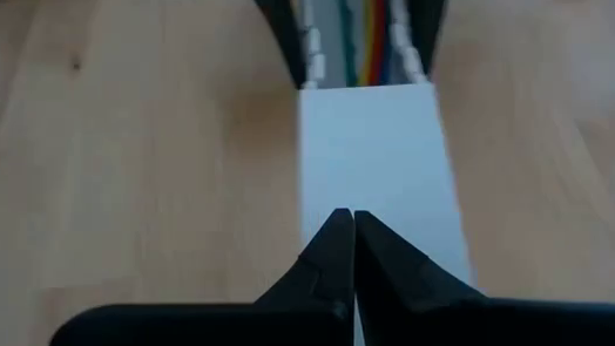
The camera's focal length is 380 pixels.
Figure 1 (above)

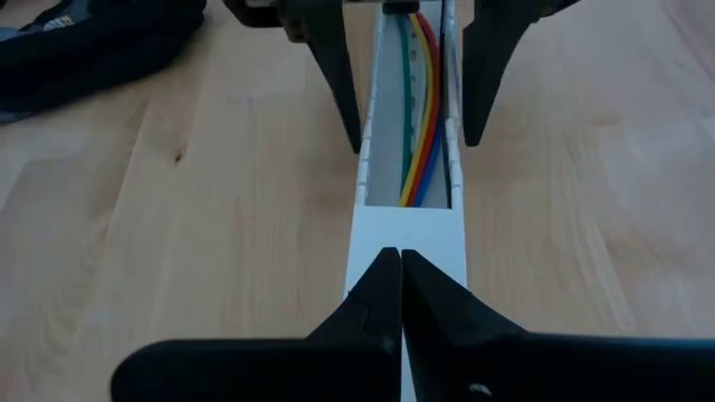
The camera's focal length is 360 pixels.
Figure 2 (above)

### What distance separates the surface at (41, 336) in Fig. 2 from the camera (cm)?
20.9 cm

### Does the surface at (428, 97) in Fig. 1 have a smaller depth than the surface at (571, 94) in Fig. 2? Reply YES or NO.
YES

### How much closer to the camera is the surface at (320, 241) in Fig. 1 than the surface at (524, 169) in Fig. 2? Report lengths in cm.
14.9 cm

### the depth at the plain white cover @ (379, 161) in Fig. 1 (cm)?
13.2 cm

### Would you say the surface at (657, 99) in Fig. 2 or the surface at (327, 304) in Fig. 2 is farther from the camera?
the surface at (657, 99) in Fig. 2

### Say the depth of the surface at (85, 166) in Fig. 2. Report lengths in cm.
27.2 cm

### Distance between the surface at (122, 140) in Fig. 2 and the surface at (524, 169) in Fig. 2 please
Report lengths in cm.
29.5 cm

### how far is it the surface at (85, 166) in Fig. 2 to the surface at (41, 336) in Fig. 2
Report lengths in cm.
12.4 cm

